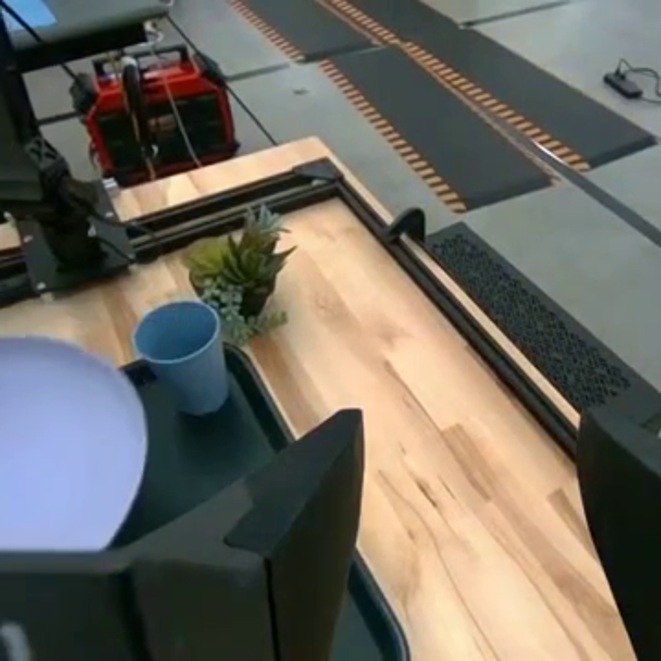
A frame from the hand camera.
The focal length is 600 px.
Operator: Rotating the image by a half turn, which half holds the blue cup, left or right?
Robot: right
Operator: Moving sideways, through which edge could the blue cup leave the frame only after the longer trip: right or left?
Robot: right
